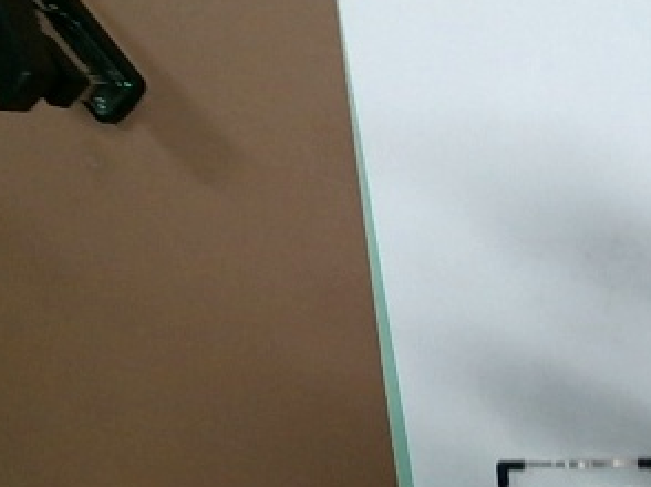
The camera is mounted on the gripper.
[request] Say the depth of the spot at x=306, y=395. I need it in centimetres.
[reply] ~53.5 centimetres.
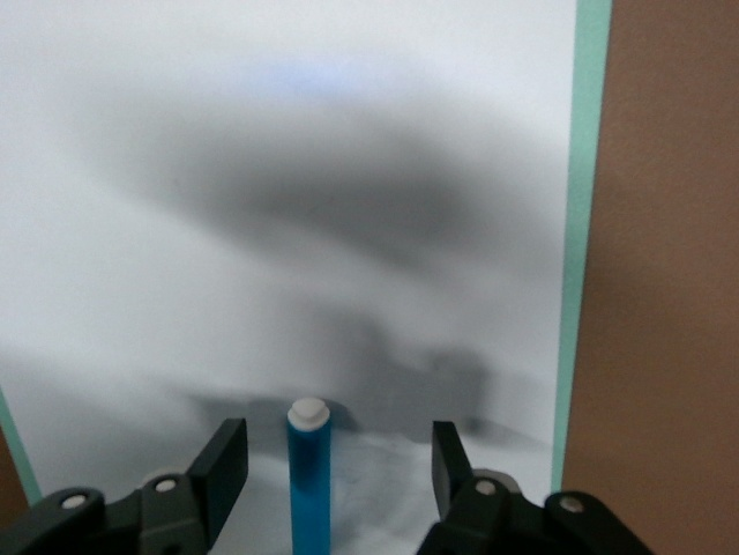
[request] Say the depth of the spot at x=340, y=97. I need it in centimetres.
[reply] ~13.6 centimetres.
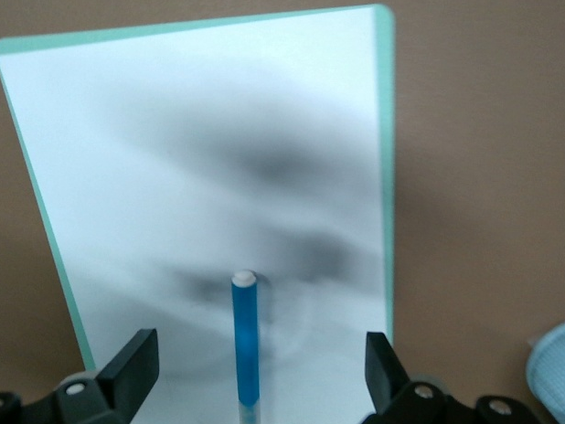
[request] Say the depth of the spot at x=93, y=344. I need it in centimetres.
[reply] ~25.2 centimetres.
